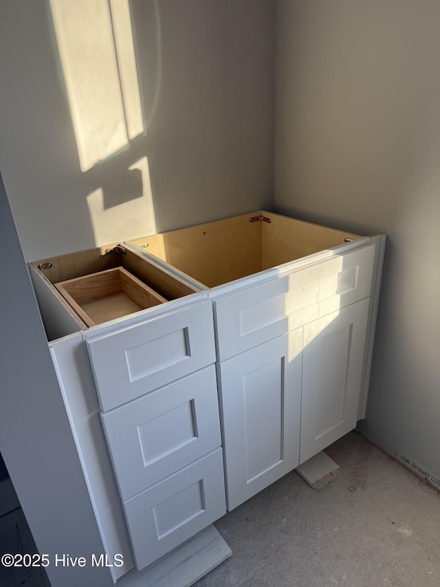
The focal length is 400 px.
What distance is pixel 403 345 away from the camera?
150 cm

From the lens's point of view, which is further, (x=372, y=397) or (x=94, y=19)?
(x=372, y=397)

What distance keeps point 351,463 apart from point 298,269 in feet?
3.13

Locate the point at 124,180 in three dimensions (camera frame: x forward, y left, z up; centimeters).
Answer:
(144, 34, 40)

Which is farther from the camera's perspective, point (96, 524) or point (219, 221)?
point (219, 221)

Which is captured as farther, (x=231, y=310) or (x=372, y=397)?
(x=372, y=397)

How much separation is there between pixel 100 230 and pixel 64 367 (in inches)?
26.7

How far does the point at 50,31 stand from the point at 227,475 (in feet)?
4.80

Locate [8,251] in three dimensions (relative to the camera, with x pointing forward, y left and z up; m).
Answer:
(0.72, 0.38, 0.08)

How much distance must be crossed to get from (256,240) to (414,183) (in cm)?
72

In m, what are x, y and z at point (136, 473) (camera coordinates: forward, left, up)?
(1.08, 0.23, -0.48)

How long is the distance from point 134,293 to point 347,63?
1.07 m

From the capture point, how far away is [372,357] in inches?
64.2

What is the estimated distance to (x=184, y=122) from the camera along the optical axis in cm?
150

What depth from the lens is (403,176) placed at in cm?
132

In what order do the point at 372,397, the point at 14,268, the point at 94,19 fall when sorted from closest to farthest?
the point at 14,268, the point at 94,19, the point at 372,397

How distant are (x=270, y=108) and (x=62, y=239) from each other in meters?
1.01

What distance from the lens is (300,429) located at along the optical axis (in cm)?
146

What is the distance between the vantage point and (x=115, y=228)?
4.84ft

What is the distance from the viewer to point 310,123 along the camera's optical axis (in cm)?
157

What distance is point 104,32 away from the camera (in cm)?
125

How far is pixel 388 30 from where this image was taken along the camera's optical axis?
123 cm

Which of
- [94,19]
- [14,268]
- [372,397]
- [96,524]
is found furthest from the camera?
[372,397]
